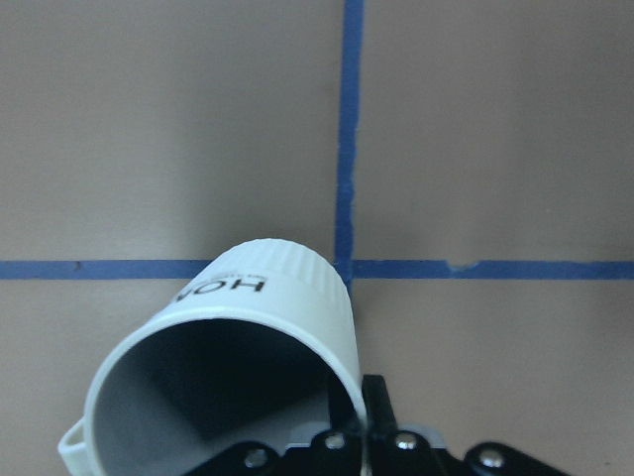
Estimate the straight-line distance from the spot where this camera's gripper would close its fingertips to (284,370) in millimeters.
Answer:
67

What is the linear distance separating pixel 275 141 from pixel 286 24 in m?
0.056

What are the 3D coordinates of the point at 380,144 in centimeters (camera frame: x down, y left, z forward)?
(-4.8, -3.1, 23.0)

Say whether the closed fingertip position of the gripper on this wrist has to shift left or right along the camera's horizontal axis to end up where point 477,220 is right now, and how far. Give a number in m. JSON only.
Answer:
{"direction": "right", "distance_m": 0.069}

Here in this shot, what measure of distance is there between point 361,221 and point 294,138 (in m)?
0.054

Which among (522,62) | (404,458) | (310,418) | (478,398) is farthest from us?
(478,398)

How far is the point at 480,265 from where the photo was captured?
23.9cm

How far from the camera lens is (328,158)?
0.760ft

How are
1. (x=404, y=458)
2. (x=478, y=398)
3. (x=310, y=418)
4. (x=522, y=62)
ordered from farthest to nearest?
(x=478, y=398)
(x=522, y=62)
(x=310, y=418)
(x=404, y=458)

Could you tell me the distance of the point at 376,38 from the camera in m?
0.224

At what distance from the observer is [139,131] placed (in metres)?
0.230

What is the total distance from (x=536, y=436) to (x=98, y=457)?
223mm

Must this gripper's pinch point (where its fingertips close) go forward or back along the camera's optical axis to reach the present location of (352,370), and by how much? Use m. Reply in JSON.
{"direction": "back", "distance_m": 0.026}

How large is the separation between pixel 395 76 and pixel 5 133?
19.8 cm

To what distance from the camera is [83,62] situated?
0.226m

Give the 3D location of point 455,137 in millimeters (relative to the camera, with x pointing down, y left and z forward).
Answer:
(-51, -68, 230)

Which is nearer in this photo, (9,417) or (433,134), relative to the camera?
(433,134)

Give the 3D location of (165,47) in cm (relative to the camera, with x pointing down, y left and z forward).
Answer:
(-9.4, 7.5, 22.5)

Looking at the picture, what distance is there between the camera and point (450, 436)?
252 millimetres

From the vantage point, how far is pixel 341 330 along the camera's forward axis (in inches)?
5.83

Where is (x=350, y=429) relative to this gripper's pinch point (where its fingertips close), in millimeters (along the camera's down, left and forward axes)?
(-7, 4, -38)

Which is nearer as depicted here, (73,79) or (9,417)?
(73,79)

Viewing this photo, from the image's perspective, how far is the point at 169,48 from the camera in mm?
225

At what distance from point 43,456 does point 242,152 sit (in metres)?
0.202

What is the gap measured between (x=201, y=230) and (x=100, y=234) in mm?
52

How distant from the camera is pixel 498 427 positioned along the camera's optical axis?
0.823 feet
